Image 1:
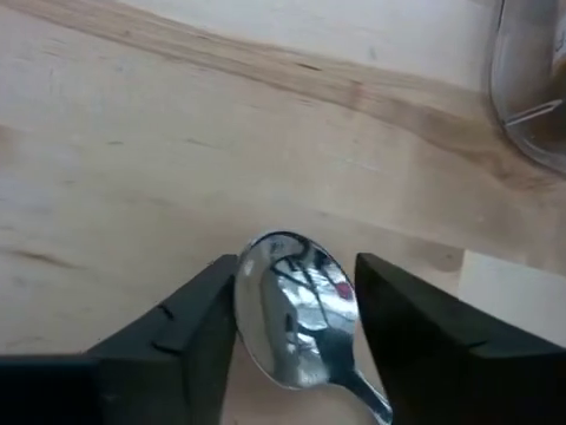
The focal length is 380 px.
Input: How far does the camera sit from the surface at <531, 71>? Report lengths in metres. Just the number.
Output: 0.127
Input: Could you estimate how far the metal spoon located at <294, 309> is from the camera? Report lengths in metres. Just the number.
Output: 0.097
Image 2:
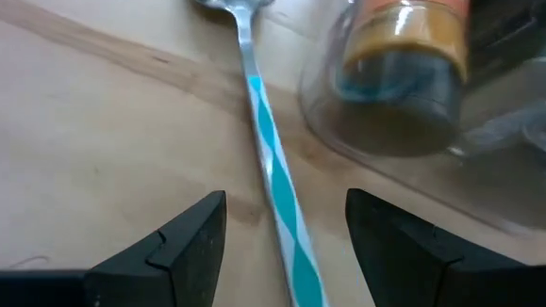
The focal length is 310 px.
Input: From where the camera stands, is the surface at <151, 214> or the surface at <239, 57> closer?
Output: surface at <151, 214>
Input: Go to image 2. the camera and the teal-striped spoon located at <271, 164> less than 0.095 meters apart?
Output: No.
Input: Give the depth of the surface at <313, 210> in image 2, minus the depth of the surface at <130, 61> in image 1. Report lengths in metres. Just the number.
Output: 0.026
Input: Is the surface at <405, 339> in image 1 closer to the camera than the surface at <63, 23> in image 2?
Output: Yes.
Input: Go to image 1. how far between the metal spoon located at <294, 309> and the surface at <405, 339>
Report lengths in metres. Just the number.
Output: 0.029
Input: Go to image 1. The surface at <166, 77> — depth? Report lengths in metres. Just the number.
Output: 0.109
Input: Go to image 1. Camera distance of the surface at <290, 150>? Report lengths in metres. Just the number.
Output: 0.117
